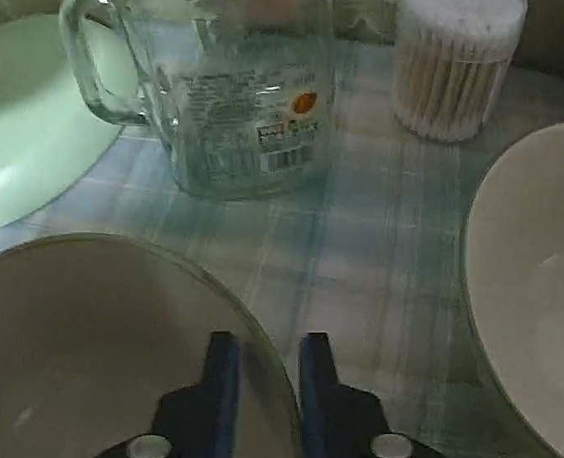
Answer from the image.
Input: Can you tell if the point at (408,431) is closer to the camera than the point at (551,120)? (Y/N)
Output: Y
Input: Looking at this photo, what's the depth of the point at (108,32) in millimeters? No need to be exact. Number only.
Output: 278
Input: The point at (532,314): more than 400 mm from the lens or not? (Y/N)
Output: N
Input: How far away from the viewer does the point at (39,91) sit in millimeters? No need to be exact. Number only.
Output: 248
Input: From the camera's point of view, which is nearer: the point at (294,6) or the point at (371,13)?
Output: point at (294,6)
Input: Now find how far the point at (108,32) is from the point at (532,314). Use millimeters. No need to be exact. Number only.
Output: 269
